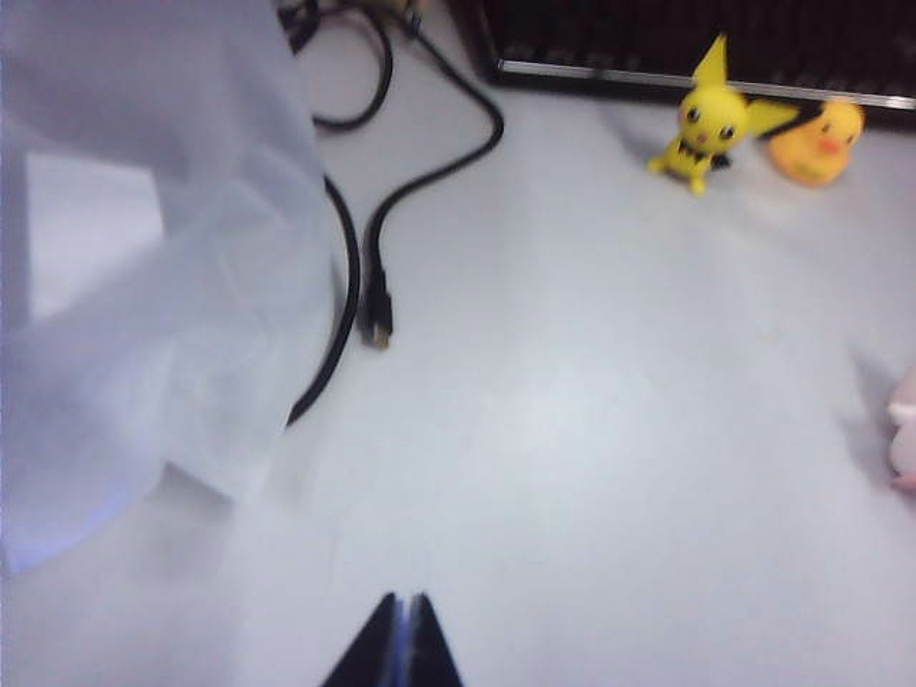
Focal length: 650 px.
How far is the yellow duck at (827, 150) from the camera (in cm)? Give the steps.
Real size ~ 3.4 cm
Opposite edges: (808, 120), (841, 170)
Size in pixels = sqrt((841 - 808)**2 + (170 - 120)**2) = 60 px
Depth = focal length * real size / size in pixels = 650 * 3.4 / 60 = 36.8 cm
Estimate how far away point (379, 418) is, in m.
0.213
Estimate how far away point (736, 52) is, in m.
0.368
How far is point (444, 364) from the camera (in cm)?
23.3
